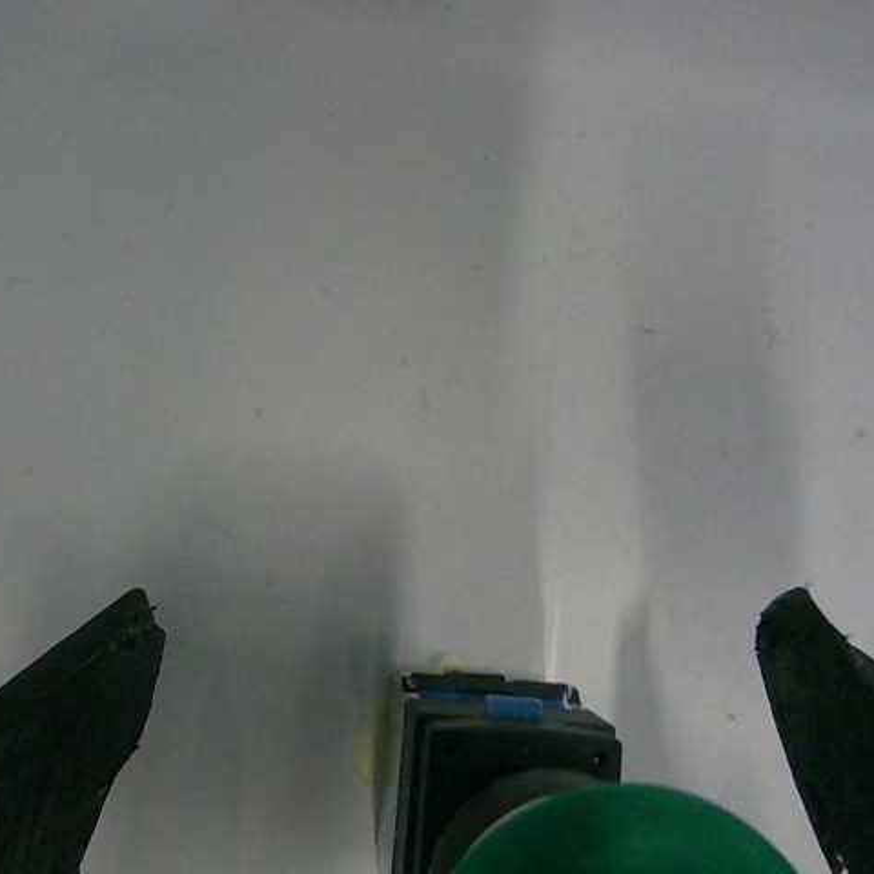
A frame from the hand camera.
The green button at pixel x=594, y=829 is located 4.0 cm from the end effector's fingertips.
